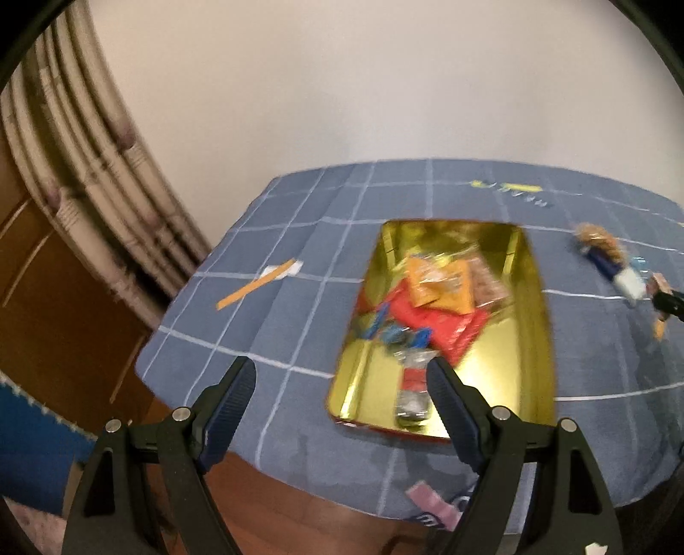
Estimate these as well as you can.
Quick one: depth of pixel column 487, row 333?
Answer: 23.2 centimeters
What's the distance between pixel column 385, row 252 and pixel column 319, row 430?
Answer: 21.0 centimeters
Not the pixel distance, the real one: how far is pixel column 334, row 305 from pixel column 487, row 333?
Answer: 17.4 centimeters
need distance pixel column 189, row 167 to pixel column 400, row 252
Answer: 77.5 centimeters
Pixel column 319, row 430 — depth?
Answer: 21.6 centimeters
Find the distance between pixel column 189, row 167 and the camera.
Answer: 69.9 centimeters
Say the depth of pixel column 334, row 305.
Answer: 30.9 centimeters
